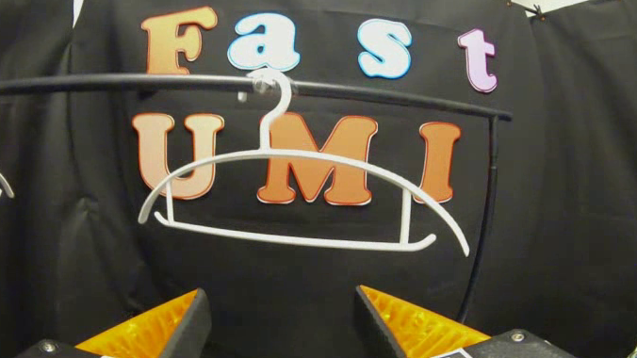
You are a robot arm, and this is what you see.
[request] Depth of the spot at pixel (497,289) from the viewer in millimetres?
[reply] 1187 millimetres.
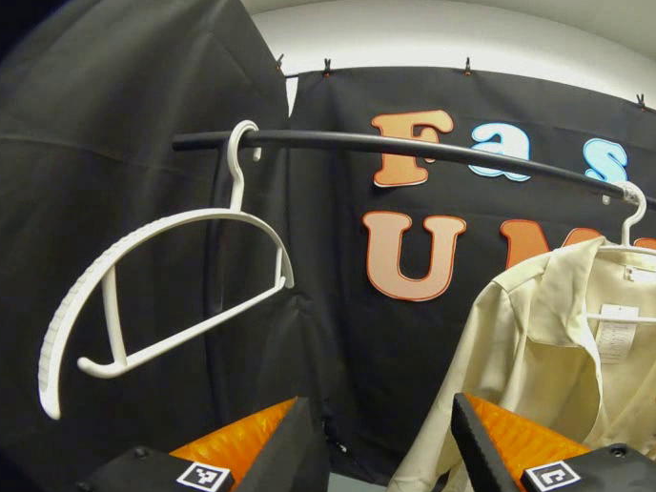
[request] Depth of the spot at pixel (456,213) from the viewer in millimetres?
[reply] 940 millimetres.
